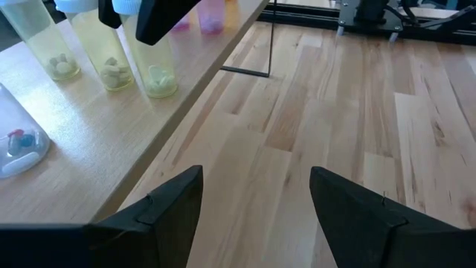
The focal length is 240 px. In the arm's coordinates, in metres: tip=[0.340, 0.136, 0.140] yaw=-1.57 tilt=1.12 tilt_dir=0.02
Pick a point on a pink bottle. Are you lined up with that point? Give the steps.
Pink bottle: pixel (209, 23)
Going straight down, the gripper lands: below the picture
Error right in the picture ≈ -0.039 m
Error up in the picture ≈ 0.173 m
Picture right, in the arm's axes = (cos(yaw), sin(yaw)) = (cos(-1.57), sin(-1.57)) = (0.001, -1.000)
Picture up, in the arm's axes = (-sin(yaw), cos(yaw)) = (1.000, 0.001)
Move = error right × picture right + error up × picture up = -0.039 × (0.001, -1.000) + 0.173 × (1.000, 0.001) = (0.173, 0.039) m
Target = tip + move = (0.340, 0.136) + (0.173, 0.039) = (0.513, 0.175) m
Length of the move = √(0.173² + 0.039²) = 0.177 m
Lined up (within 0.02 m)? 0.177 ≥ 0.02, so no
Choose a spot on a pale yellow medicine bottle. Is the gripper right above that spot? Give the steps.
Pale yellow medicine bottle: pixel (152, 56)
Going straight down, the gripper lands: below the picture
Error right in the picture ≈ -0.067 m
Error up in the picture ≈ 0.085 m
Picture right, in the arm's axes = (cos(yaw), sin(yaw)) = (cos(-1.57), sin(-1.57)) = (0.001, -1.000)
Picture up, in the arm's axes = (-sin(yaw), cos(yaw)) = (1.000, 0.001)
Move = error right × picture right + error up × picture up = -0.067 × (0.001, -1.000) + 0.085 × (1.000, 0.001) = (0.085, 0.067) m
Target = tip + move = (0.340, 0.136) + (0.085, 0.067) = (0.425, 0.203) m
Length of the move = √(0.085² + 0.067²) = 0.108 m
Lined up (within 0.02 m)? 0.108 ≥ 0.02, so no
